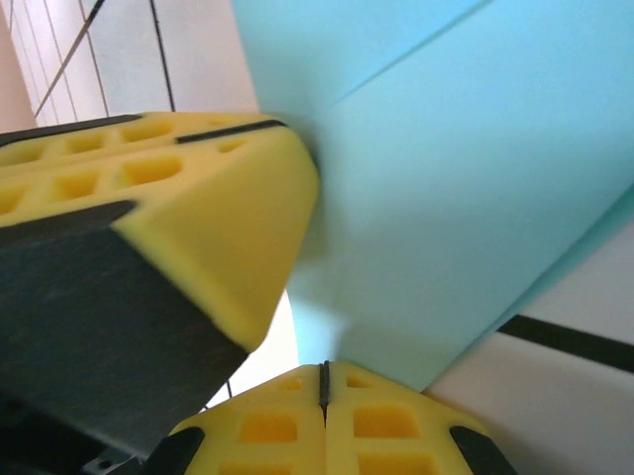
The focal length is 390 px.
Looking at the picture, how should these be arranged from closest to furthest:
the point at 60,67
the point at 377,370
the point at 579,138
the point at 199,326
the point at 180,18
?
the point at 579,138 → the point at 199,326 → the point at 377,370 → the point at 180,18 → the point at 60,67

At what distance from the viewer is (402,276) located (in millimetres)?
73

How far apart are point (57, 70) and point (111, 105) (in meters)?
0.147

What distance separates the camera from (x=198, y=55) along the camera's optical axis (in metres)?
0.114

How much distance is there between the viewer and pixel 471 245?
0.198 ft

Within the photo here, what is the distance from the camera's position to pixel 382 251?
0.076m

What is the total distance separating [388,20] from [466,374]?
6.0cm

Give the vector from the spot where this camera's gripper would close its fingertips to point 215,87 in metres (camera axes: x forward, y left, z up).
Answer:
(0.018, 0.031, 0.078)

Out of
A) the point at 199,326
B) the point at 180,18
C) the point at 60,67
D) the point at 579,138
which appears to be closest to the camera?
the point at 579,138

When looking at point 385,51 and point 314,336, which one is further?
point 314,336

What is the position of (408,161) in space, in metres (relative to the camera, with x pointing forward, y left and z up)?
(0.065, -0.015, 0.013)

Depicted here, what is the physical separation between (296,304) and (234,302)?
41mm

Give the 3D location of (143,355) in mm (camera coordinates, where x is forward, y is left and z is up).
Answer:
(64, 29, -19)

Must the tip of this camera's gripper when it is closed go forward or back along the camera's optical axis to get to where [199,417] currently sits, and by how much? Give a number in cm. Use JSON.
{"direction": "back", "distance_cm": 2.6}

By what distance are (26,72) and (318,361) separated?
21.81 inches

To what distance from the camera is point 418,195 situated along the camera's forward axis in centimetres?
6.6

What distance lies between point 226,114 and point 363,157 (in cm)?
3.2

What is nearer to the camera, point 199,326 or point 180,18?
point 199,326

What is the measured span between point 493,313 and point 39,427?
0.086 m

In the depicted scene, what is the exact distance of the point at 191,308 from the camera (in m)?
0.063

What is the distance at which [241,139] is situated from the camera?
0.236ft

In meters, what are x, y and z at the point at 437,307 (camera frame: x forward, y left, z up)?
(0.069, -0.021, -0.012)

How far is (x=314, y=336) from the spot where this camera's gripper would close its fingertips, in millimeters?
14

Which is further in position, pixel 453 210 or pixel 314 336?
pixel 314 336

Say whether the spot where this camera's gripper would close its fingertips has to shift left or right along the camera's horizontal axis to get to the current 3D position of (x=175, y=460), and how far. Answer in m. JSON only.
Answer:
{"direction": "left", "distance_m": 0.022}

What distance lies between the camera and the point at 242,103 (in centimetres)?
10.2

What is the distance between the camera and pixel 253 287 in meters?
0.069
